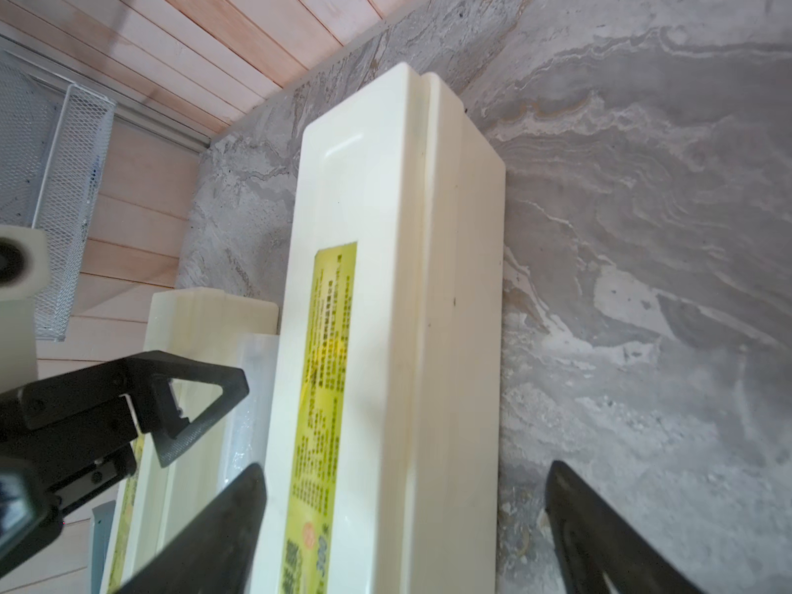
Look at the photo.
**Question:** How deep is the yellow-green label at x=306, y=547 relative to the fingertips, in the gripper's pointing direction? Give it in millimeters. Just the number.
**Answer:** 11

**Question:** Which way, and how far, should the hand shift sideways to be centered on the yellow-green label at x=306, y=547? Give it in millimeters. Just the number. Use signs: + is left.
**Answer:** +40

**Question:** To aim the TCP right at the yellow-green label at x=306, y=547, is that up or down in the image?
**Answer:** down

